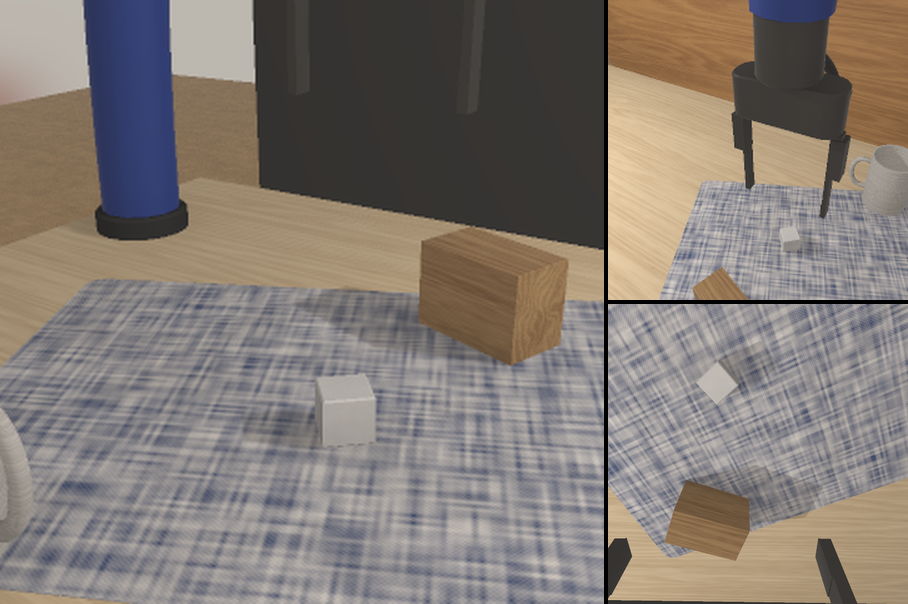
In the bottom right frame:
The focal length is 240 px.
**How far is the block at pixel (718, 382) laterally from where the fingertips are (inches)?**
Left 0.6 in

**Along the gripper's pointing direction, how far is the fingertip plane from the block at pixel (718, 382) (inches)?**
5.9 in

